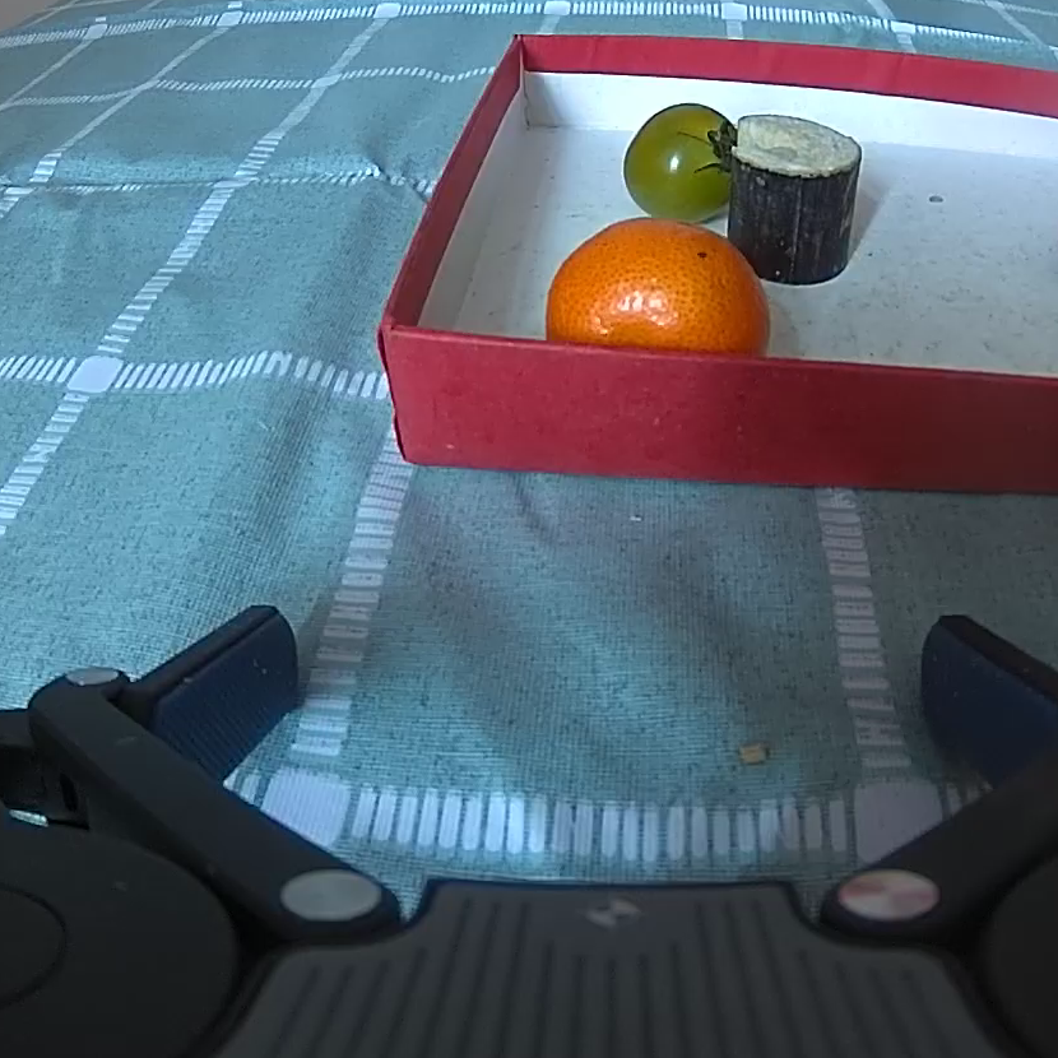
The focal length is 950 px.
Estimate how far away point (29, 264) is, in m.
0.25
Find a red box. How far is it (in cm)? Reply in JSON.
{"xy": [892, 428], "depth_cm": 17.0}
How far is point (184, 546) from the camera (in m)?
0.17
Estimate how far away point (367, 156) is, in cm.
30.2
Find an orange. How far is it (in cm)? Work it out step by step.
Location: (659, 288)
Endpoints: (552, 281), (759, 289)
Size in pixels = √((759 − 552)² + (289 − 281)²) = 207 px
Real size ≈ 3.9 cm
Distance from the camera = focal length × real size / size in pixels = 950 × 3.9 / 207 = 17.9 cm
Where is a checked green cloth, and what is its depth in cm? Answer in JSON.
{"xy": [0, 301], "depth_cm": 23.7}
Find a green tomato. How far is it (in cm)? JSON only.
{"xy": [678, 161], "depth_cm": 24.4}
